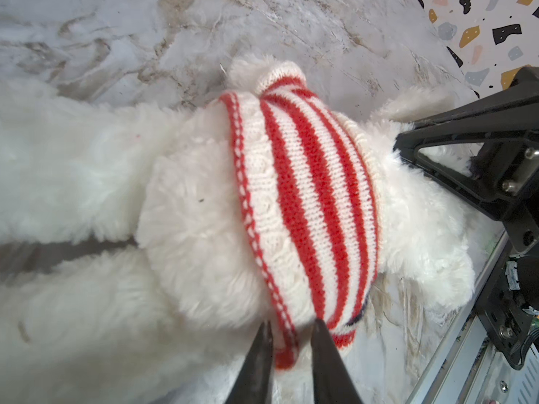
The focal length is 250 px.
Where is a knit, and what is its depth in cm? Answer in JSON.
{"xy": [307, 194], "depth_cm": 9.5}
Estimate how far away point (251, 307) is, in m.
0.090
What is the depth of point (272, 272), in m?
0.086
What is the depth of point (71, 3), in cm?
17.9
